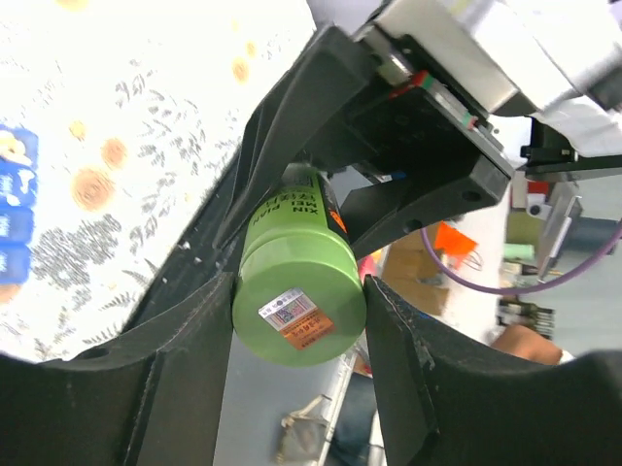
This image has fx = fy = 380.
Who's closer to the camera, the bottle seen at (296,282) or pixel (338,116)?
The bottle seen at (296,282)

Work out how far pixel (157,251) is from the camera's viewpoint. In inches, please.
16.1 inches

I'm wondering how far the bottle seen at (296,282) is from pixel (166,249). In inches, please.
12.8 inches

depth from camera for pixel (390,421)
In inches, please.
4.0 inches

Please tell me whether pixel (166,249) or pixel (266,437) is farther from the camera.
Pixel (266,437)

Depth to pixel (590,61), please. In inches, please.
3.7 inches

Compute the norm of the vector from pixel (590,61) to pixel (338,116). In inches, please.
4.1 inches

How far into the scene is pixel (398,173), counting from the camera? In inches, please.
7.8 inches

